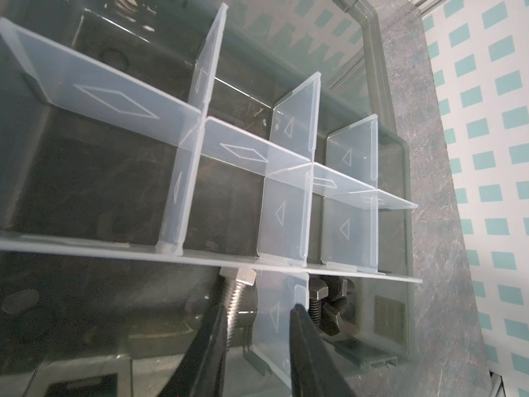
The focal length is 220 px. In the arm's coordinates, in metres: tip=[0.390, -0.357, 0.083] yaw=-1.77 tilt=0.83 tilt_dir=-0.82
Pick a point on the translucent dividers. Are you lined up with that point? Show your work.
Translucent dividers: at (128, 99)
Going straight down, the gripper lands at: (201, 289)
Offset right in the image ≈ -0.054 m
Offset up in the image ≈ 0.091 m
Image right, in the arm's axes = (cos(yaw), sin(yaw)) = (cos(-1.77), sin(-1.77)) = (-0.198, -0.980)
Image up, in the arm's axes = (-sin(yaw), cos(yaw)) = (0.980, -0.198)
Move = offset right × image right + offset up × image up = -0.054 × (-0.198, -0.980) + 0.091 × (0.980, -0.198) = (0.100, 0.035) m
Goal = tip + move = (0.390, -0.357) + (0.100, 0.035) = (0.490, -0.322) m
Length of the move = √(0.100² + 0.035²) = 0.106 m
Lined up (within 0.02 m)? 0.106 ≥ 0.02, so no
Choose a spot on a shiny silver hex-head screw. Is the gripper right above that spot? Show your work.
Shiny silver hex-head screw: at (237, 292)
Going straight down, the gripper lands at: (201, 289)
Offset right in the image ≈ 0.016 m
Offset up in the image ≈ -0.001 m
Image right, in the arm's axes = (cos(yaw), sin(yaw)) = (cos(-1.77), sin(-1.77)) = (-0.198, -0.980)
Image up, in the arm's axes = (-sin(yaw), cos(yaw)) = (0.980, -0.198)
Move = offset right × image right + offset up × image up = 0.016 × (-0.198, -0.980) + (-0.001) × (0.980, -0.198) = (-0.004, -0.015) m
Goal = tip + move = (0.390, -0.357) + (-0.004, -0.015) = (0.386, -0.372) m
Length of the move = √((-0.004)² + (-0.015)²) = 0.016 m
Lined up (within 0.02 m)? 0.016 < 0.02, so yes
